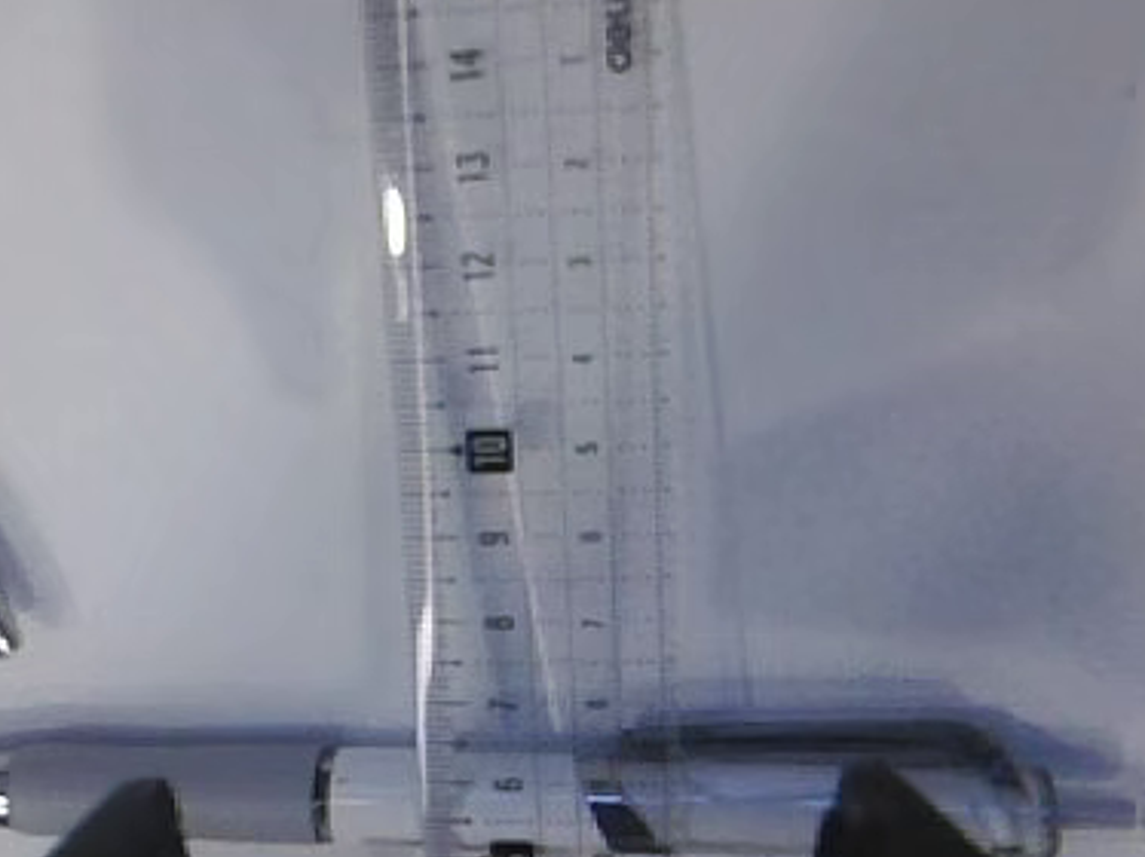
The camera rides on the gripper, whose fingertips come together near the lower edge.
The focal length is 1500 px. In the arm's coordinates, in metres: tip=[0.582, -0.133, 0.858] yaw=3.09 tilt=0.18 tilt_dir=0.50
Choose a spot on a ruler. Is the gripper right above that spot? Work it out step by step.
Ruler: pixel (521, 38)
Going straight down, the gripper lands at: (556, 486)
Gap right in the picture ≈ -0.005 m
Gap up in the picture ≈ 0.047 m
Picture right, in the arm's axes = (cos(yaw), sin(yaw)) = (cos(3.09), sin(3.09)) = (-0.999, 0.052)
Picture up, in the arm's axes = (-sin(yaw), cos(yaw)) = (-0.052, -0.999)
Move = gap right × picture right + gap up × picture up = -0.005 × (-0.999, 0.052) + 0.047 × (-0.052, -0.999) = (0.003, -0.047) m
Goal = tip + move = (0.582, -0.133) + (0.003, -0.047) = (0.585, -0.180) m
Distance to move = √(0.003² + (-0.047)²) = 0.047 m
Lined up (within 0.02 m)? 0.047 ≥ 0.02, so no
